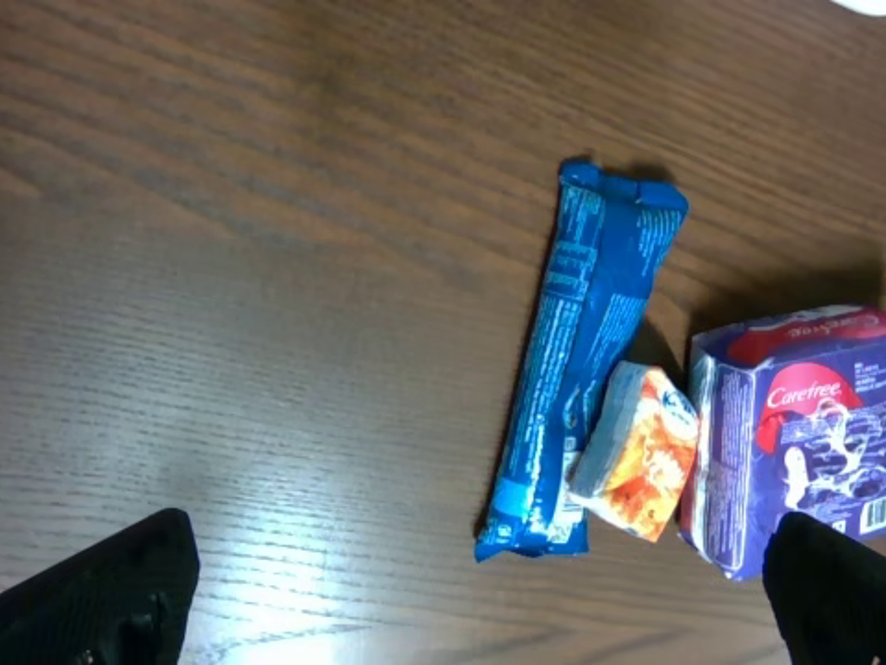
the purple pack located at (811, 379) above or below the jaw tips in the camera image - above
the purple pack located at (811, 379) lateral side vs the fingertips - right
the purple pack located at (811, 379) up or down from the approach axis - down
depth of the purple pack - 279 millimetres
